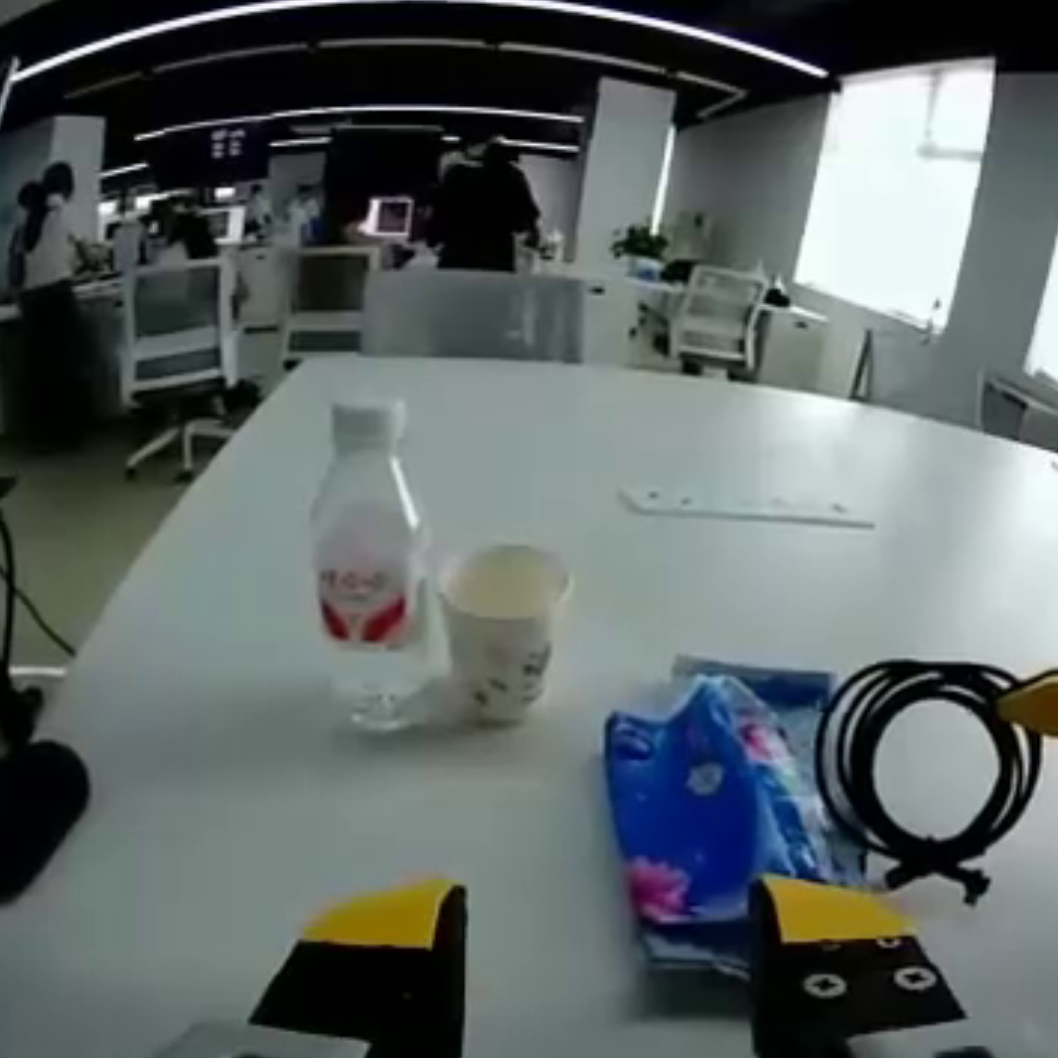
Figure out the length of the paper cup at (502, 594).
About 95 mm.
Can I get the width of the paper cup at (502, 594)?
About 51 mm.
From this vantage point, how far off is the paper cup at (502, 594)?
About 328 mm.
